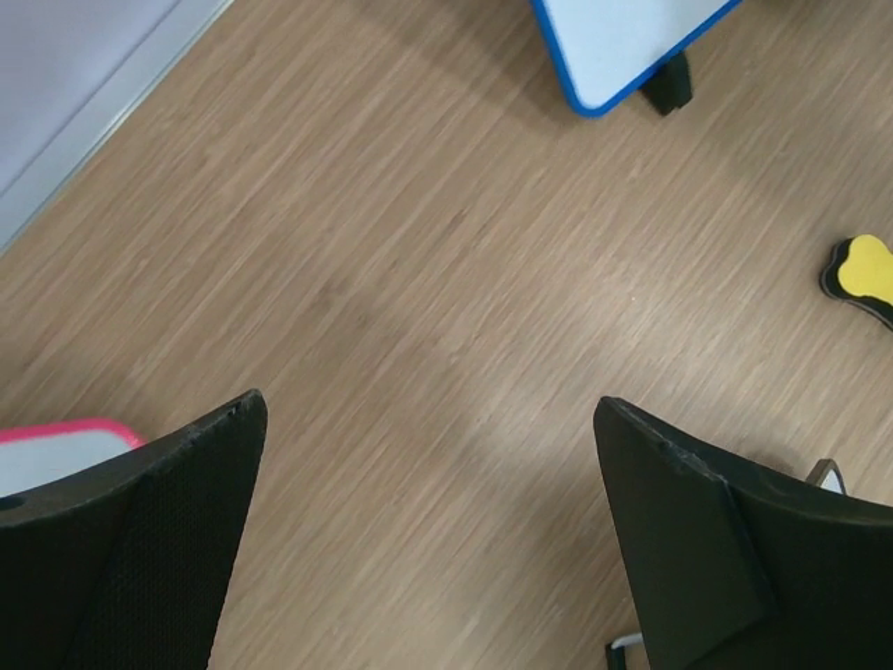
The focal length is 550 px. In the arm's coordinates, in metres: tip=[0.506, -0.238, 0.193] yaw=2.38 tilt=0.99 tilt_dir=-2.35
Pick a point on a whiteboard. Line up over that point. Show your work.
Whiteboard: pixel (609, 45)
Where the gripper would land: (430, 403)
Gap right in the picture ~ 0.098 m
Gap up in the picture ~ 0.197 m
Picture right, in the arm's axes = (cos(yaw), sin(yaw)) = (cos(2.38), sin(2.38)) = (-0.724, 0.690)
Picture up, in the arm's axes = (-sin(yaw), cos(yaw)) = (-0.690, -0.724)
Move = gap right * picture right + gap up * picture up = 0.098 * (-0.724, 0.690) + 0.197 * (-0.690, -0.724) = (-0.207, -0.075) m
Goal = tip + move = (0.506, -0.238) + (-0.207, -0.075) = (0.299, -0.313) m
Distance to move = sqrt((-0.207)**2 + (-0.075)**2) = 0.220 m
Lined up before moving (within 0.02 m)? 0.220 >= 0.02, so no
